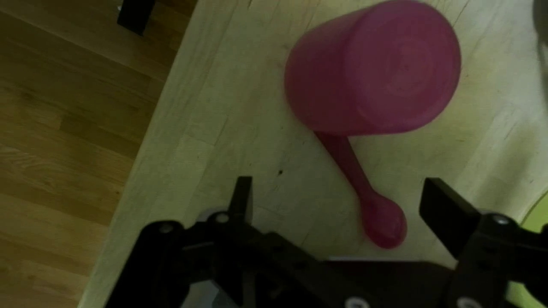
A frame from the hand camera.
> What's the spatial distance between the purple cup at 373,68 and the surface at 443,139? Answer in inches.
5.8
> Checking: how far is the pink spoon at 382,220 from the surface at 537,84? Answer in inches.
6.2
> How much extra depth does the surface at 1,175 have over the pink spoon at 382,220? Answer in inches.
31.9
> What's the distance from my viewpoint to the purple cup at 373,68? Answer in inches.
5.0
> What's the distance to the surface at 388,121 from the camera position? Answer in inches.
5.2
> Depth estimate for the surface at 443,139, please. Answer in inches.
9.5
